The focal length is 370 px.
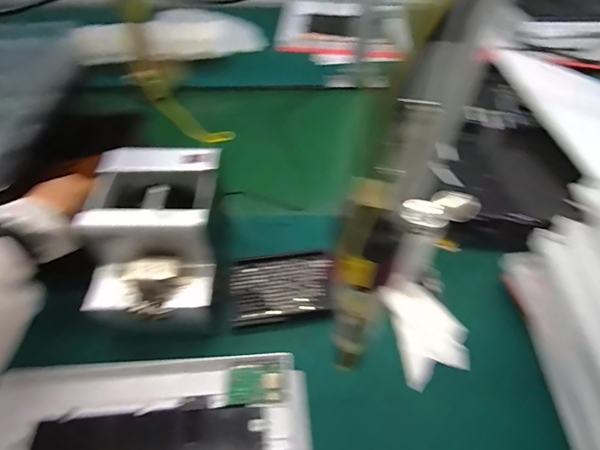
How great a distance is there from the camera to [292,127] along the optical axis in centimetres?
80.2

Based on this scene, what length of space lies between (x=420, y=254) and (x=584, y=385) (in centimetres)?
19.9

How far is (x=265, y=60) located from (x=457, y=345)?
73.1 centimetres

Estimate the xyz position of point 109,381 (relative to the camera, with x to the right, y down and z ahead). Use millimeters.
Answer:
(-209, 172, 405)

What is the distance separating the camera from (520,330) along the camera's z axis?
449mm

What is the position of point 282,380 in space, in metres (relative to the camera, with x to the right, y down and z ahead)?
(-0.019, 0.169, 0.402)

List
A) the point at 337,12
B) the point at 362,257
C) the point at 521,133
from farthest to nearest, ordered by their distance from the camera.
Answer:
1. the point at 337,12
2. the point at 521,133
3. the point at 362,257

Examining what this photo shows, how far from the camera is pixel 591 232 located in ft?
1.28

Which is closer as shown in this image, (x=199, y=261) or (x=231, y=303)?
(x=199, y=261)

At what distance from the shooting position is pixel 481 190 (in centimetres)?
58.9

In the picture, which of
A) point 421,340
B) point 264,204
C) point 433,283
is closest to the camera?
point 421,340

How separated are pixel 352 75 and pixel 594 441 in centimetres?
73.6

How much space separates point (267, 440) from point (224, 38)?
37.64 inches

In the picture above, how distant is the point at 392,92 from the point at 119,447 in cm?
82.4

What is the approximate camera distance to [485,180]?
1.989ft

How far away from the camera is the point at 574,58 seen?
88.5 centimetres

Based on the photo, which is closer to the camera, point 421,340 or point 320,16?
point 421,340

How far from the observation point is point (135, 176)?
16.90 inches

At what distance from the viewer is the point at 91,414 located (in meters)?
0.39

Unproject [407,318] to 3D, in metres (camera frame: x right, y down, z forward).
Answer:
(0.131, 0.115, 0.450)

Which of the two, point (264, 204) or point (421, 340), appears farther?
point (264, 204)

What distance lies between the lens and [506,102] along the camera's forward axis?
0.72 meters

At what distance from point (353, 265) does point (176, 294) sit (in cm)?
25.7
